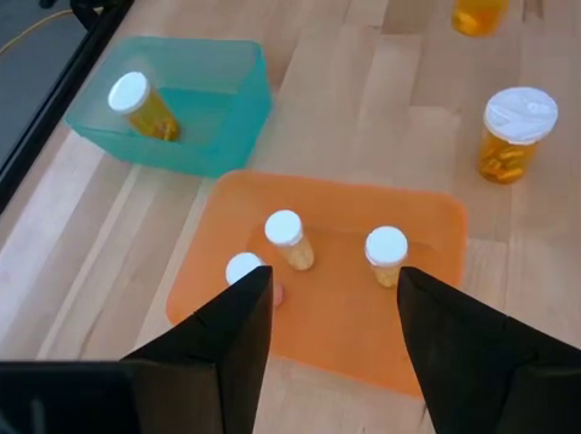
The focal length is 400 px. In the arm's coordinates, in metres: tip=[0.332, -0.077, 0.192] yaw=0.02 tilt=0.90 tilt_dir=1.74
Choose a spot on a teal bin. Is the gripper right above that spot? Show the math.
Teal bin: at (206, 72)
Going straight down, the gripper lands at: (367, 393)
Error right in the image ≈ -0.142 m
Error up in the image ≈ 0.327 m
Image right, in the arm's axes = (cos(yaw), sin(yaw)) = (cos(0.02), sin(0.02)) = (1.000, 0.020)
Image up, in the arm's axes = (-sin(yaw), cos(yaw)) = (-0.020, 1.000)
Move = error right · image right + error up · image up = -0.142 · (1.000, 0.020) + 0.327 · (-0.020, 1.000) = (-0.149, 0.324) m
Goal = tip + move = (0.332, -0.077) + (-0.149, 0.324) = (0.183, 0.247) m
Distance to move = √((-0.149)² + 0.324²) = 0.357 m
Lined up (within 0.02 m)? 0.357 ≥ 0.02, so no
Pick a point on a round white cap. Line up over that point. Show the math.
Round white cap: at (128, 93)
Going straight down, the gripper lands at: (367, 393)
Error right in the image ≈ -0.201 m
Error up in the image ≈ 0.266 m
Image right, in the arm's axes = (cos(yaw), sin(yaw)) = (cos(0.02), sin(0.02)) = (1.000, 0.020)
Image up, in the arm's axes = (-sin(yaw), cos(yaw)) = (-0.020, 1.000)
Move = error right · image right + error up · image up = -0.201 · (1.000, 0.020) + 0.266 · (-0.020, 1.000) = (-0.206, 0.262) m
Goal = tip + move = (0.332, -0.077) + (-0.206, 0.262) = (0.126, 0.185) m
Distance to move = √((-0.206)² + 0.262²) = 0.333 m
Lined up already (within 0.02 m)? 0.333 ≥ 0.02, so no
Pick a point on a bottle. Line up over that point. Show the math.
Bottle: at (520, 111)
Going straight down, the gripper lands at: (367, 393)
Error right in the image ≈ 0.127 m
Error up in the image ≈ 0.169 m
Image right, in the arm's axes = (cos(yaw), sin(yaw)) = (cos(0.02), sin(0.02)) = (1.000, 0.020)
Image up, in the arm's axes = (-sin(yaw), cos(yaw)) = (-0.020, 1.000)
Move = error right · image right + error up · image up = 0.127 · (1.000, 0.020) + 0.169 · (-0.020, 1.000) = (0.124, 0.172) m
Goal = tip + move = (0.332, -0.077) + (0.124, 0.172) = (0.456, 0.095) m
Distance to move = √(0.124² + 0.172²) = 0.212 m
Lined up already (within 0.02 m)? 0.212 ≥ 0.02, so no
